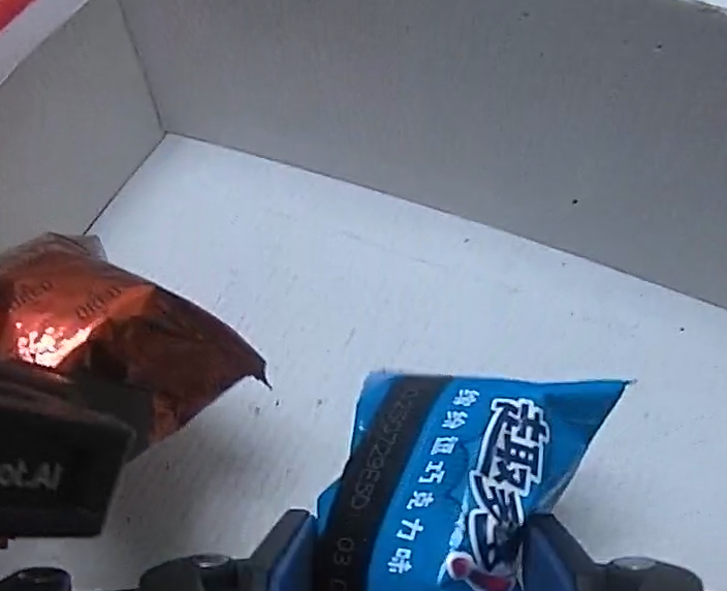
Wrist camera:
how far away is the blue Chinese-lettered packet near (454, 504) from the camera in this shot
128 mm
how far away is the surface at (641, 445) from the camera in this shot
224 mm
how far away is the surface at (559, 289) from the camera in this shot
259 mm
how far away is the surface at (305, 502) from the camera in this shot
227 mm
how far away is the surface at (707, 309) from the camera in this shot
247 mm
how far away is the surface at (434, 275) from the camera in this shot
270 mm
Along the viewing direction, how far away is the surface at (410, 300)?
265 mm
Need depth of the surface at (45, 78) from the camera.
253 mm
